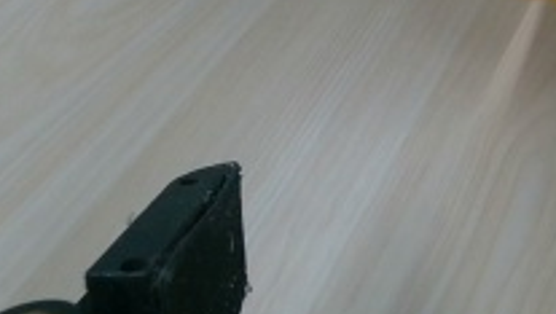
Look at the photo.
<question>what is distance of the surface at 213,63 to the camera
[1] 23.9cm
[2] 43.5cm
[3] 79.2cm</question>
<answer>[1]</answer>
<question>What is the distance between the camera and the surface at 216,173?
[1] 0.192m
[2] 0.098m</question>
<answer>[2]</answer>
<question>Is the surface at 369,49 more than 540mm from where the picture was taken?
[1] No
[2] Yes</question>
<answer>[1]</answer>
